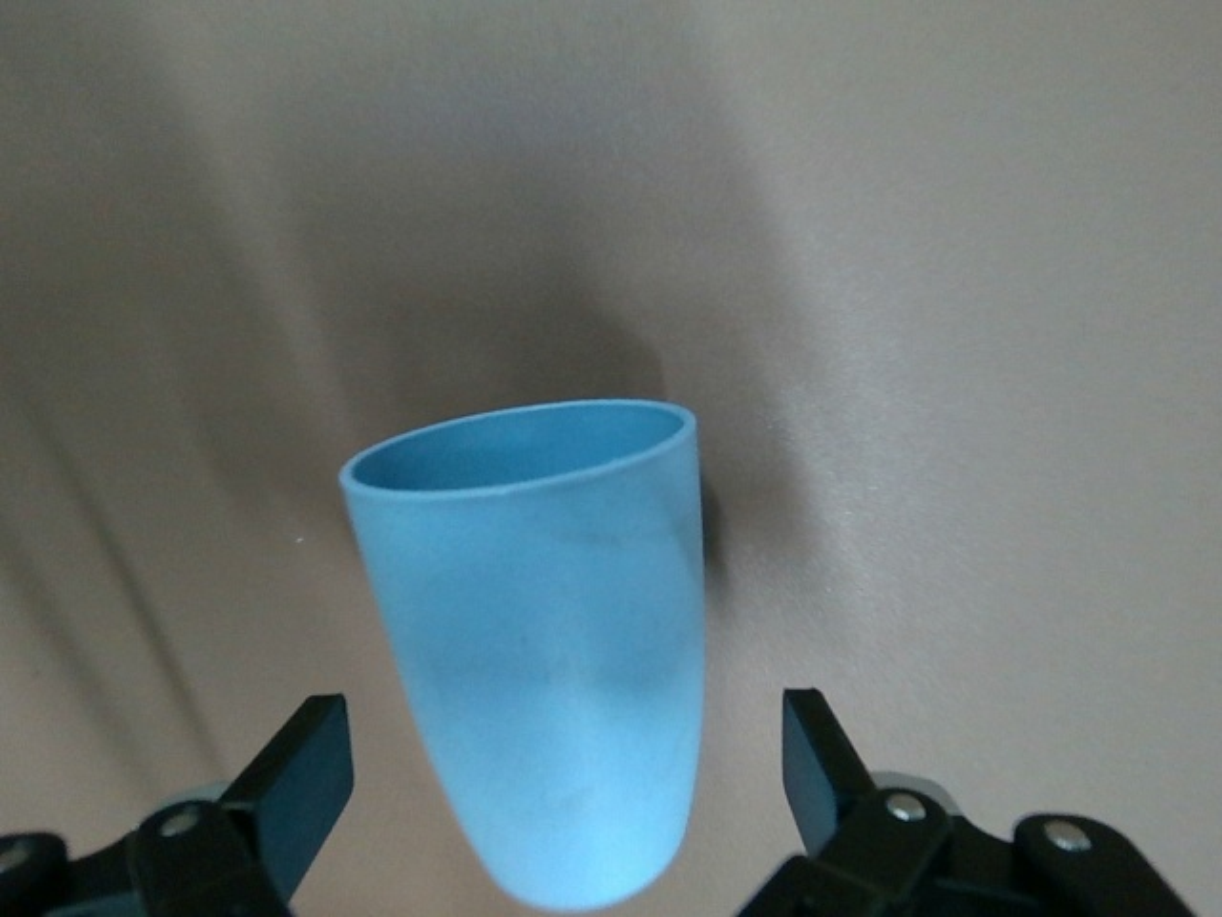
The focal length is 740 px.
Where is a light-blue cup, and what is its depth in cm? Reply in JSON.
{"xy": [527, 535], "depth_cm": 13.4}
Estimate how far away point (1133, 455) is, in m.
0.19
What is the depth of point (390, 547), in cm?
14.1
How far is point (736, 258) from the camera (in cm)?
19.4
